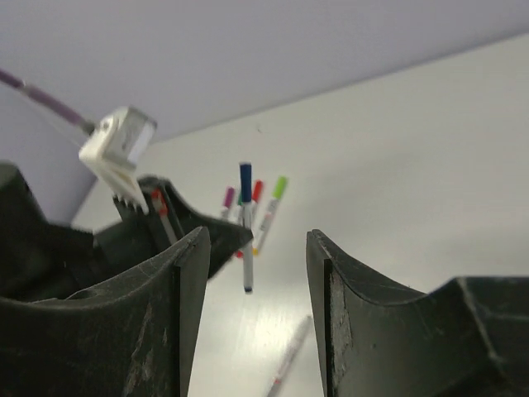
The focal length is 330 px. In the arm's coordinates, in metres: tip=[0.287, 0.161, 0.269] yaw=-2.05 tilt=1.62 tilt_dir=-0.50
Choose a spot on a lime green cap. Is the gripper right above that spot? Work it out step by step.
Lime green cap: pixel (279, 188)
Spot straight below the gripper: (383, 371)
Offset right in the image ≈ -0.102 m
Offset up in the image ≈ 0.281 m
Image right, in the arm's axes = (cos(yaw), sin(yaw)) = (cos(-2.05), sin(-2.05)) = (-0.461, -0.887)
Image up, in the arm's axes = (-sin(yaw), cos(yaw)) = (0.887, -0.461)
Move = offset right × image right + offset up × image up = -0.102 × (-0.461, -0.887) + 0.281 × (0.887, -0.461) = (0.296, -0.039) m
Goal = tip + move = (0.287, 0.161) + (0.296, -0.039) = (0.583, 0.122) m
Distance to move = √(0.296² + (-0.039)²) = 0.299 m
Lined up (within 0.02 m)? 0.299 ≥ 0.02, so no
